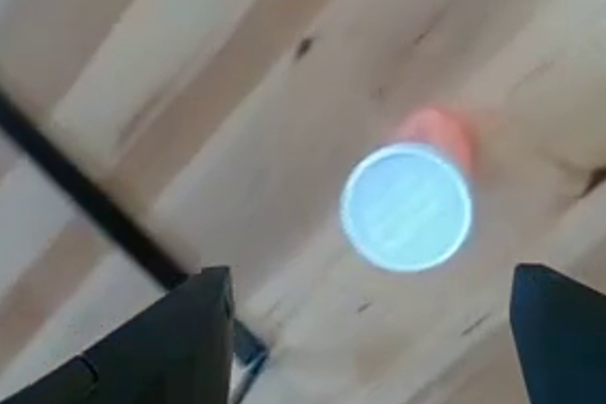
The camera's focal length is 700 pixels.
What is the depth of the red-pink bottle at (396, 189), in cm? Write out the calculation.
True size: about 2.6 cm
Opposite edges: (343, 189), (470, 189)
Apparent size = 470 - 343 = 127 px
Depth = focal length * true size / apparent size = 700 * 2.6 / 127 = 14.3 cm
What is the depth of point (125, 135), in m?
0.22
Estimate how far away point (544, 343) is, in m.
0.09
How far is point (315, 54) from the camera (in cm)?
20.2
